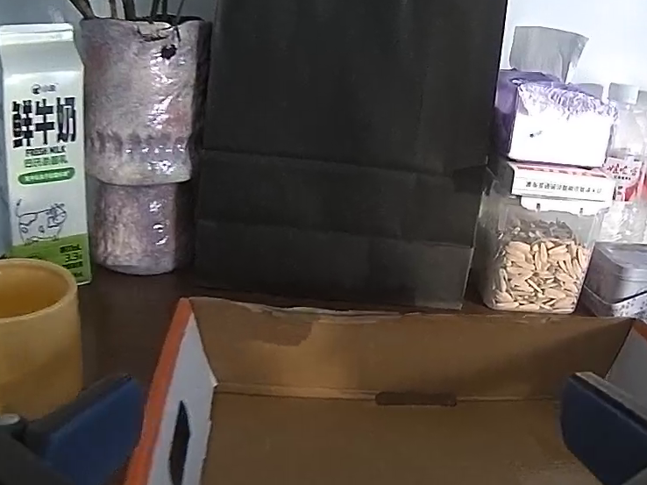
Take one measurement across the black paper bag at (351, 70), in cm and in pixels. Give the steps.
Actual span: about 24.8 cm
Endpoints: (211, 53), (493, 89)
Span in pixels = sqrt((493 - 211)^2 + (89 - 53)^2) = 284 px
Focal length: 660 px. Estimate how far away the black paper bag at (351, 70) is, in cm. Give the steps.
Distance = focal length * actual span / span in pixels = 660 * 24.8 / 284 = 57.6 cm
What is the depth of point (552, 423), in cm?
43.7
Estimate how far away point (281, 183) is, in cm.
58.5
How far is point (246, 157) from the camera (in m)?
0.578
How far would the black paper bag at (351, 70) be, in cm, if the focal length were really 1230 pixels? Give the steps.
Distance = focal length * actual span / span in pixels = 1230 * 24.8 / 284 = 107.4 cm
